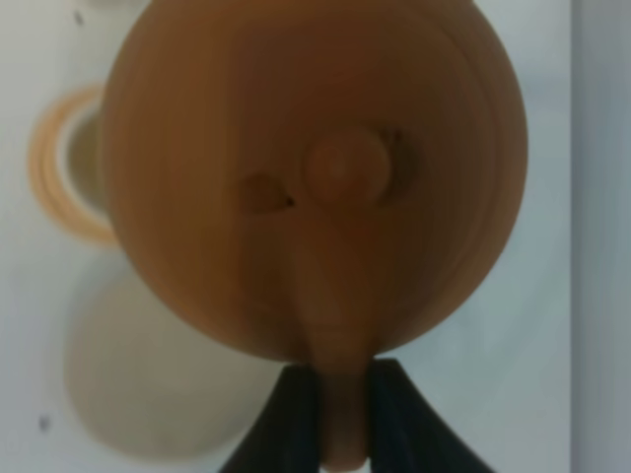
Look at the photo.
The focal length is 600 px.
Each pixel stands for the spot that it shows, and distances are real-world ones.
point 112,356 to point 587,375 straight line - 32.8 cm
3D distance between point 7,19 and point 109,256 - 10.9 cm
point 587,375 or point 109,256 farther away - point 587,375
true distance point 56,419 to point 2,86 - 15.3 cm
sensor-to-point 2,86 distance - 25.2 cm
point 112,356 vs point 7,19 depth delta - 4.3 cm
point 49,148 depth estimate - 25.4 cm
